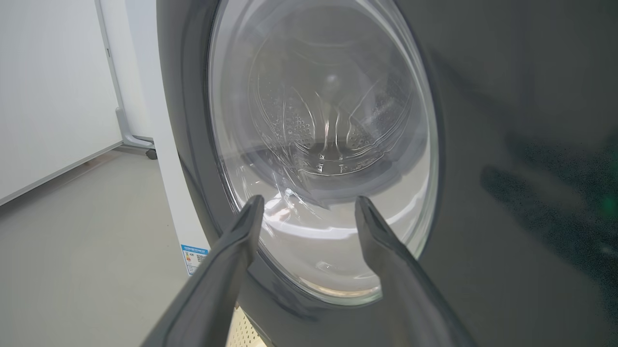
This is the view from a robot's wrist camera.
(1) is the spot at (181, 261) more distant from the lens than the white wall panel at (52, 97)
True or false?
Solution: False.
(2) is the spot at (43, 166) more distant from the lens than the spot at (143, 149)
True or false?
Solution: False.
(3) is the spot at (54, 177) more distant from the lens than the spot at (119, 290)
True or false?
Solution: True.
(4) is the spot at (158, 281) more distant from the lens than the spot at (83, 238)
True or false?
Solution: False.
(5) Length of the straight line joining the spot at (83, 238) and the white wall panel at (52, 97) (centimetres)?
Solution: 50.3
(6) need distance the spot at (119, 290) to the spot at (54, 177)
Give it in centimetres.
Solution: 60.3
